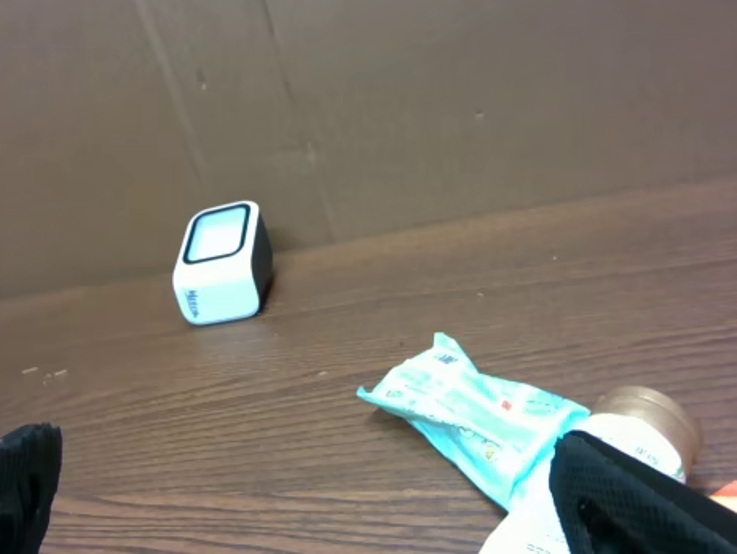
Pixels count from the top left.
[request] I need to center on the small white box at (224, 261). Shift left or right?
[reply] left
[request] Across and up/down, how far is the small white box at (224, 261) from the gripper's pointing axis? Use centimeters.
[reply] Left by 8.7 cm, down by 14.6 cm.
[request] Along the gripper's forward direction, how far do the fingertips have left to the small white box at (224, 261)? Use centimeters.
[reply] Approximately 41.1 cm.
